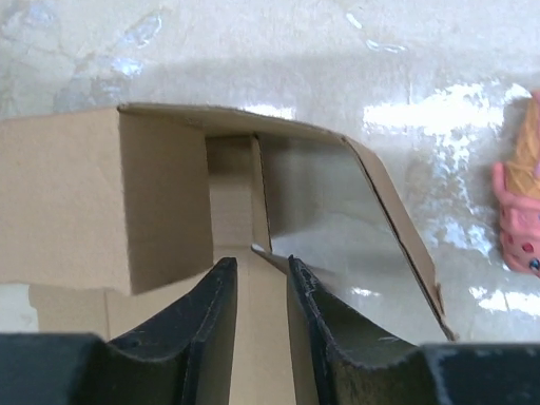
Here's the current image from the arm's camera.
what depth is the surface at (473, 30) at
In meters, please. Reply in plain English.
Its depth is about 0.179 m.
From the camera, how far is the surface at (124, 286)? In meters, please. Reply in plain English.
About 0.125 m.
Estimate, in the real 3D scene, the distance from the surface at (20, 87) to the surface at (124, 286). In meters, please. Reply in plain English.
About 0.208 m.
Give me the range from the camera to the surface at (401, 301). In meters, please. Reply in plain English.
The depth is 0.199 m.
Estimate depth: the surface at (162, 339). In meters, please. Reply in plain English.
It's 0.075 m away.
depth of the surface at (20, 87) relative to the surface at (538, 287), how much more
In meters, please. Reply in plain English.
The gap is 0.086 m.
how far between the surface at (407, 253) and the surface at (538, 287)
In meters, please. Reply in plain English.
Roughly 0.057 m.
What's the depth of the surface at (407, 253) in this frame? In meters, please. Reply in plain English.
The depth is 0.189 m.
